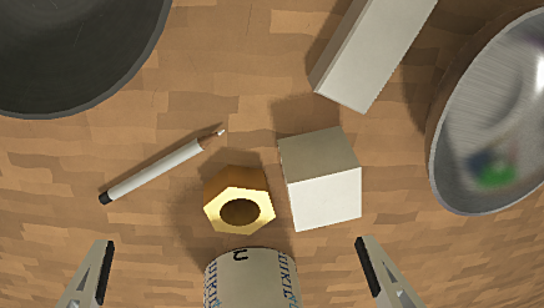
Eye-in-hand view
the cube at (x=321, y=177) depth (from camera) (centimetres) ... 18.3
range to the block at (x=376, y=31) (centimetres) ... 16.2
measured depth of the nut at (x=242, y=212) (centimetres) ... 23.3
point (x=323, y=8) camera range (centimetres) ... 16.9
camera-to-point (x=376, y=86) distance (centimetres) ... 18.0
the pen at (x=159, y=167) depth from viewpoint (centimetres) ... 20.5
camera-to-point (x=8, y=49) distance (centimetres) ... 13.9
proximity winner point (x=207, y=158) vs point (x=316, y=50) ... point (x=316, y=50)
